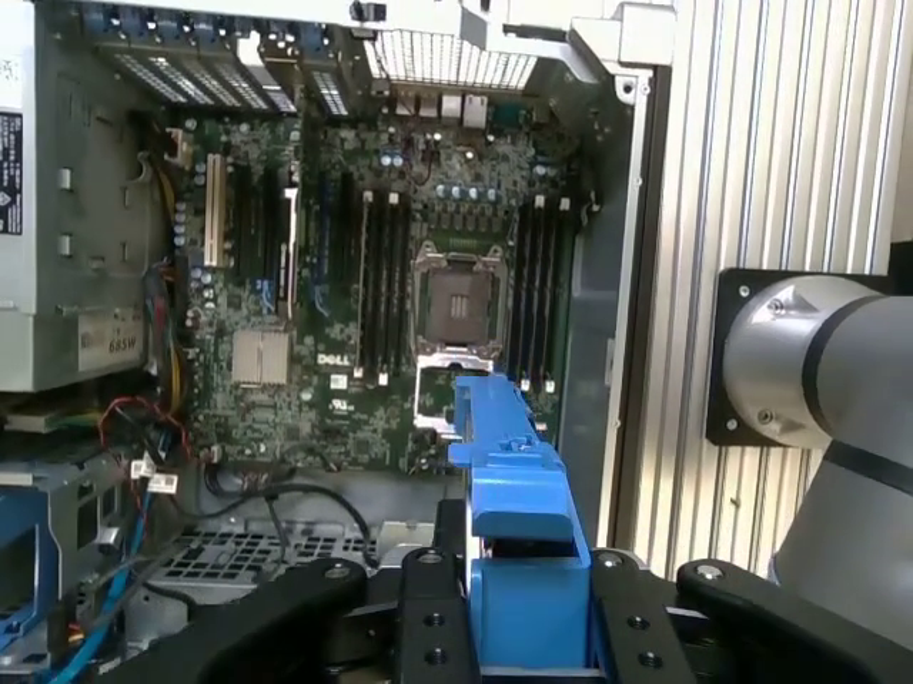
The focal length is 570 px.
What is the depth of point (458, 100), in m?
0.427
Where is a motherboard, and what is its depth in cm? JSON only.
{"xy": [365, 262], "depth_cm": 45.9}
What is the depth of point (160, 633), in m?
0.391
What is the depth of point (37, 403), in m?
0.384
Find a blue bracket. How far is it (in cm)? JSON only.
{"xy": [531, 590], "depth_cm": 10.5}
